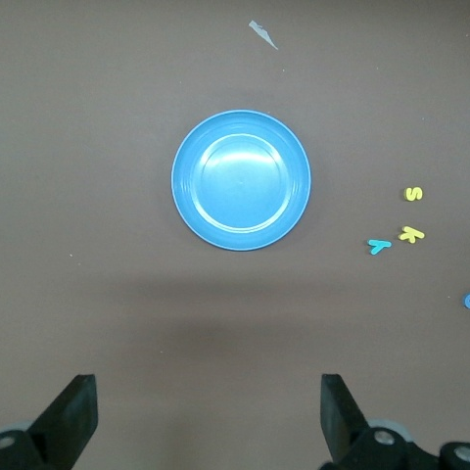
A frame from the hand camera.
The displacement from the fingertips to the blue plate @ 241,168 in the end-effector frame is 2.0 cm to the right, 13.0 cm up and 40.1 cm forward.
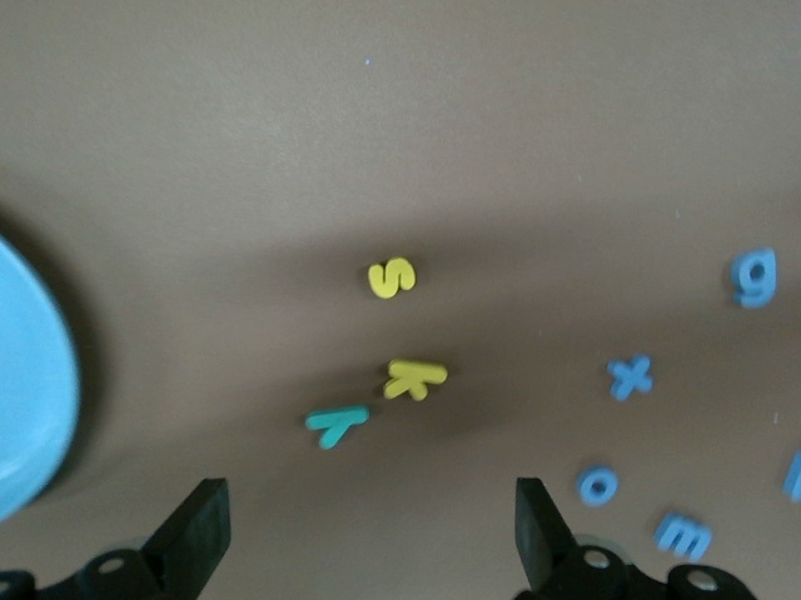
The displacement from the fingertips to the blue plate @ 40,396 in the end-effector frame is 18.2 cm to the left, 0.6 cm up and 9.0 cm forward.
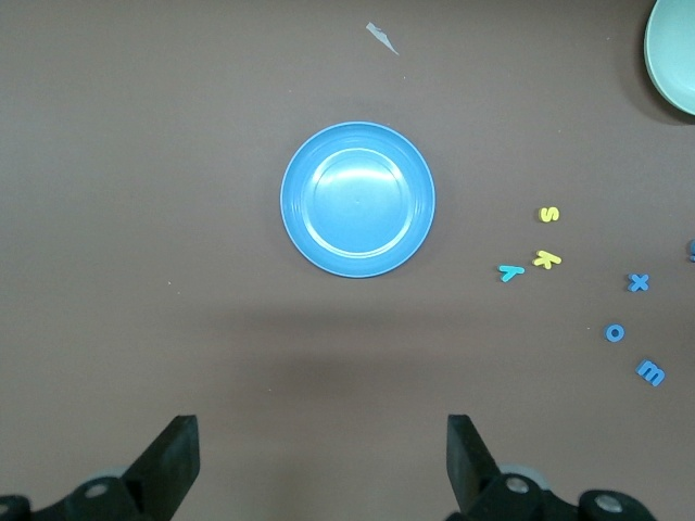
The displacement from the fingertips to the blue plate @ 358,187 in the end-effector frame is 2.0 cm to the right, 13.0 cm up and 40.1 cm forward.
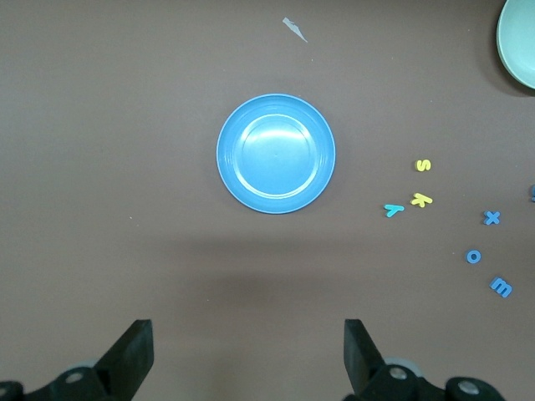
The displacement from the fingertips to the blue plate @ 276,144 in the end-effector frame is 2.0 cm to the right, 13.0 cm up and 40.1 cm forward.
